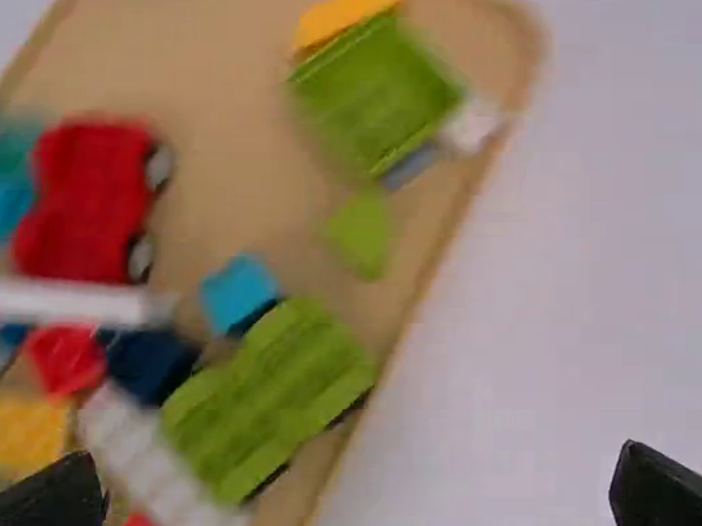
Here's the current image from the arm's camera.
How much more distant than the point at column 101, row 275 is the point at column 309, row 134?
Approximately 4.0 centimetres.
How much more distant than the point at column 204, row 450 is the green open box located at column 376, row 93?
Approximately 3.9 centimetres.
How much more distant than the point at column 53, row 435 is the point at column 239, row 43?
Approximately 6.8 centimetres.
